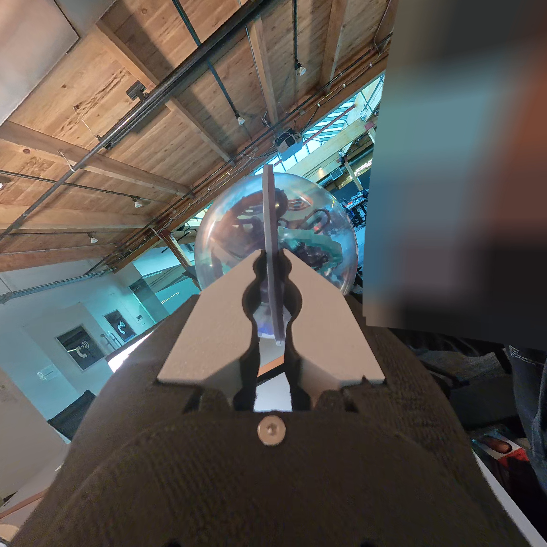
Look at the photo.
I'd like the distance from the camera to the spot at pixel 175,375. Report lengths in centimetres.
Around 6.5 cm.
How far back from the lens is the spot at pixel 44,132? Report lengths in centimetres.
The camera is 237.0 cm from the spot at pixel 44,132.
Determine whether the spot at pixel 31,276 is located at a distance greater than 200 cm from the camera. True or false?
True
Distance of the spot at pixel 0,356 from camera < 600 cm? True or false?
True
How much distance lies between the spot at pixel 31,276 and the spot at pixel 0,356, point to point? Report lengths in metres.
1.512 m or so.
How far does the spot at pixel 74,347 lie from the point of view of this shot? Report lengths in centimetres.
That's 438.3 cm.
